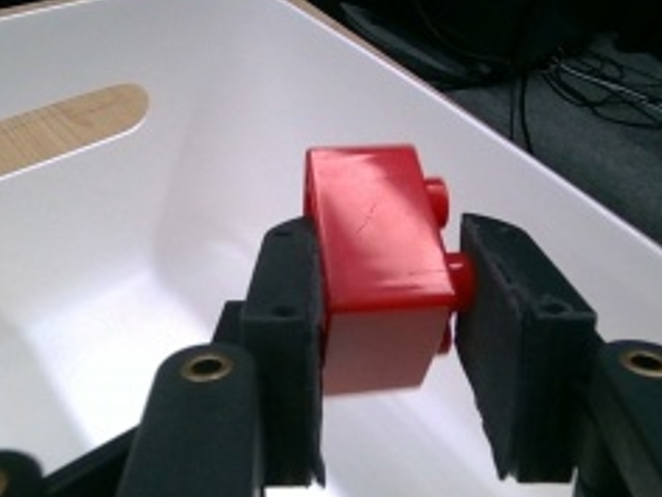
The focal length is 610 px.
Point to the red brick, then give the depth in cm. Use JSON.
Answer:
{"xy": [380, 256], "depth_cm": 9.6}

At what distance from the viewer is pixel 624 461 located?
0.199 feet

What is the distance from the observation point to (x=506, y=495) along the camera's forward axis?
0.259 m

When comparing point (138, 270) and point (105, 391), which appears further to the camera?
point (138, 270)

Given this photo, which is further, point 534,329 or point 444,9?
point 444,9

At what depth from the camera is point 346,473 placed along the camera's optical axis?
10.42 inches

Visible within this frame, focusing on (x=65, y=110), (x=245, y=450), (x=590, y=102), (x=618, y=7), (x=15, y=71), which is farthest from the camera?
(x=618, y=7)

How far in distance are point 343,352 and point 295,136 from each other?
0.184m

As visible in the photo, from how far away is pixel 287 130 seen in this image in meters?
0.272

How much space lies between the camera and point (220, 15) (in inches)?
9.88

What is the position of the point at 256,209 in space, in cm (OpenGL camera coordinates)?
(-3.8, 2.1, -31.6)

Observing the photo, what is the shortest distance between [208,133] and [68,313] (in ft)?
0.359

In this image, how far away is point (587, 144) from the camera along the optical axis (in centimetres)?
167.3

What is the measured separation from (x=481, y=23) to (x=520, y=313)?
1675 millimetres

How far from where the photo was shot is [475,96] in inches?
68.97

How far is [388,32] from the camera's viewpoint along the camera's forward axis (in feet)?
5.548

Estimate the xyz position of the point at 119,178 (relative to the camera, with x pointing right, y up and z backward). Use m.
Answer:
(-0.096, 0.032, -0.279)

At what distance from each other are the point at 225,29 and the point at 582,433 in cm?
22.7
